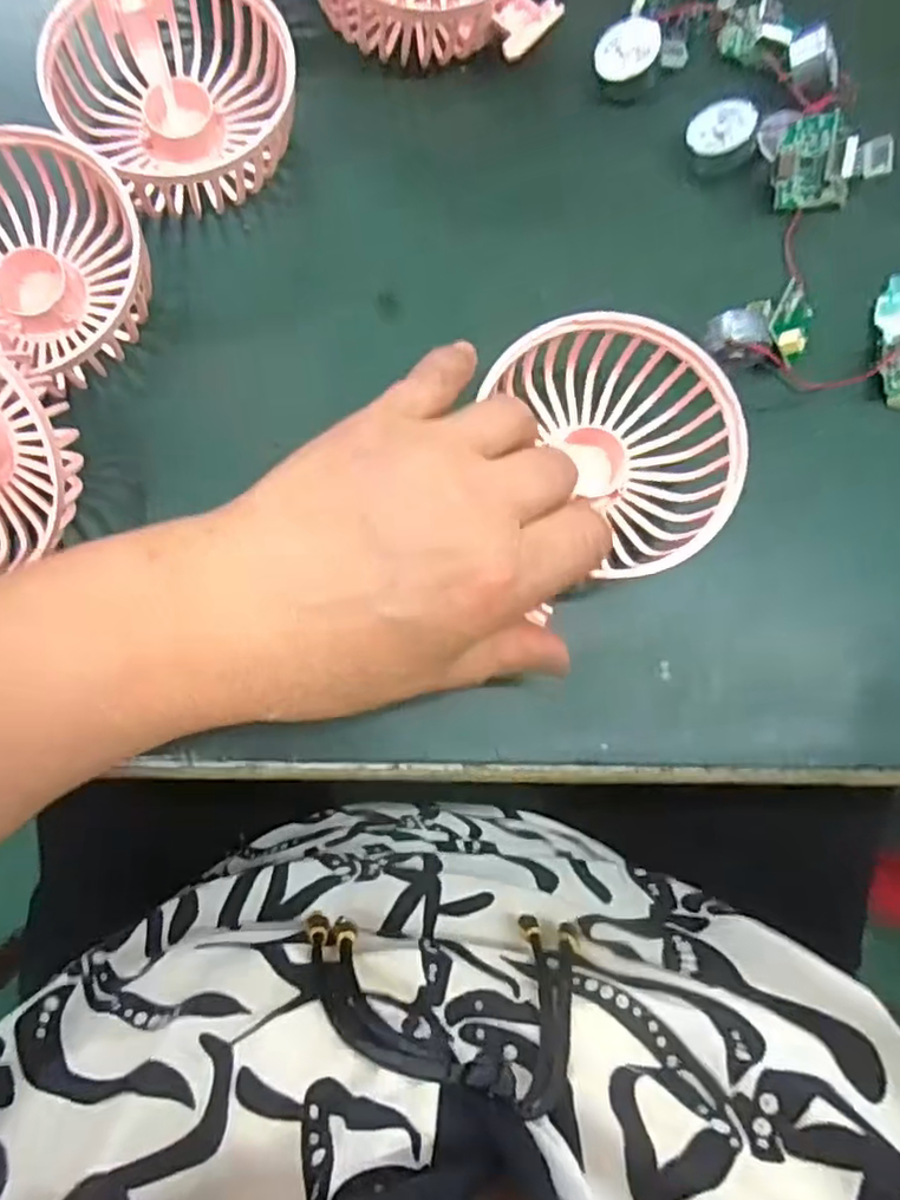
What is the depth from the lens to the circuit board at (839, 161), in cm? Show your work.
Edge pixels: (772, 162), (894, 162)
True size across the view ~ 4.8 cm
Size in pixels = 894 - 772 = 122 px
Focal length ~ 730 px
Depth = focal length * true size / size in pixels = 730 * 4.8 / 122 = 28.7 cm
